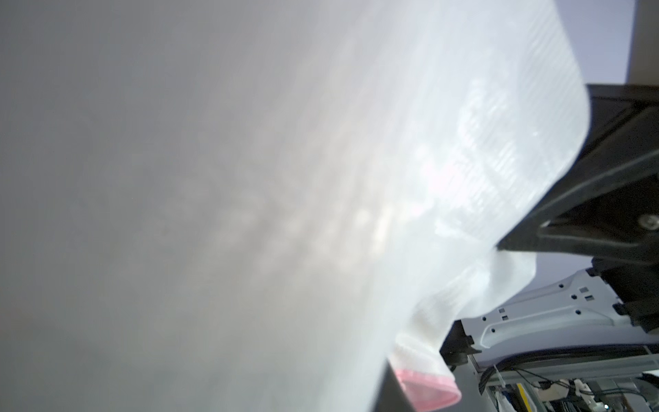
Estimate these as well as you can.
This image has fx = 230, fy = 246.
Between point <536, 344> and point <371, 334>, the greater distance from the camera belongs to point <536, 344>.
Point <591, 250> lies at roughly 8.9 cm from the camera.
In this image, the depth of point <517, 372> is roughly 62.1 cm.
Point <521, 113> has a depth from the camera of 6.3 cm.
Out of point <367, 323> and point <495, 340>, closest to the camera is point <367, 323>.
